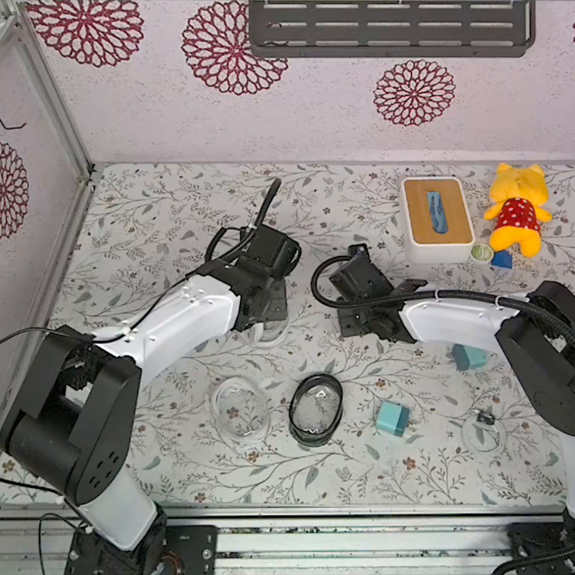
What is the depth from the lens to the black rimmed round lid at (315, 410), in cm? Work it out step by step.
Edges: (315, 373), (315, 446)
True size ~ 11.0 cm
Size in pixels = 446 - 373 = 73 px
Focal length ~ 550 px
Depth = focal length * true size / size in pixels = 550 * 11.0 / 73 = 82.9 cm
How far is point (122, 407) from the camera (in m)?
0.462
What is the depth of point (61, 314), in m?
1.001
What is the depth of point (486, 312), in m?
0.594
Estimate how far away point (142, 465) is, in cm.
83.6
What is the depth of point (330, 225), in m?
1.137
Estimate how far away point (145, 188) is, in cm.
119.9
